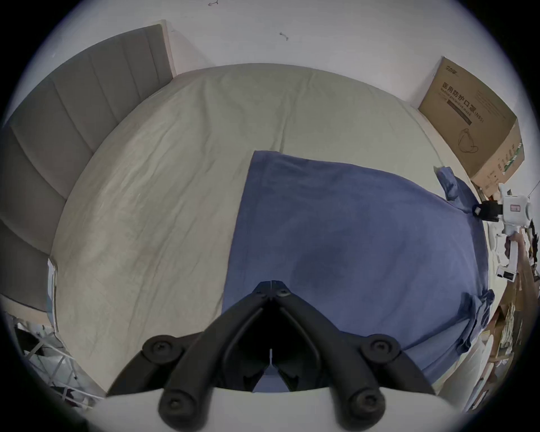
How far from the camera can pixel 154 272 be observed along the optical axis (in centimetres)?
14.4

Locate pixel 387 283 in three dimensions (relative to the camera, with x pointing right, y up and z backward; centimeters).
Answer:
(13.8, -7.9, -14.6)

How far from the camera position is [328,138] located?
0.251 meters

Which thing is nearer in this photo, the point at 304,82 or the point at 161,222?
the point at 161,222

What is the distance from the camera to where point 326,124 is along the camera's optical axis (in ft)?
0.899

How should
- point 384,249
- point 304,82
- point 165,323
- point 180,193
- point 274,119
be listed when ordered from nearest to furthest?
point 165,323
point 384,249
point 180,193
point 274,119
point 304,82

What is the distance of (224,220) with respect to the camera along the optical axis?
17.5cm

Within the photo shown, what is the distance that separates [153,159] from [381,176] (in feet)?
1.279

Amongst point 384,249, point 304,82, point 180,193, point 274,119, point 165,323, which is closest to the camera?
point 165,323

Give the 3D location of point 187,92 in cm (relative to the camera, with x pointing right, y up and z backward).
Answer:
(-26.4, 39.6, -36.2)

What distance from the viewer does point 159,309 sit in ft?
0.418

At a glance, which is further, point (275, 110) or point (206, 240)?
point (275, 110)

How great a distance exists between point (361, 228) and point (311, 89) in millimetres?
439

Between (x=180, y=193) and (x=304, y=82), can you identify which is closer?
(x=180, y=193)

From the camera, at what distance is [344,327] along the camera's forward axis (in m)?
0.129

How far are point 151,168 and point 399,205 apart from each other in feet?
1.321

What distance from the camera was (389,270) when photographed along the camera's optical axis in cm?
15.3

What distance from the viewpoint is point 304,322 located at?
6.2 cm

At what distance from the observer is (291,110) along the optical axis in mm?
291

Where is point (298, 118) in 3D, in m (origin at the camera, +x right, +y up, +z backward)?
(0.057, 0.196, -0.277)

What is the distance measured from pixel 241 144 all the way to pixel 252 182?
82mm

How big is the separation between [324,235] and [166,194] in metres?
0.210

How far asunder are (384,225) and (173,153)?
339mm
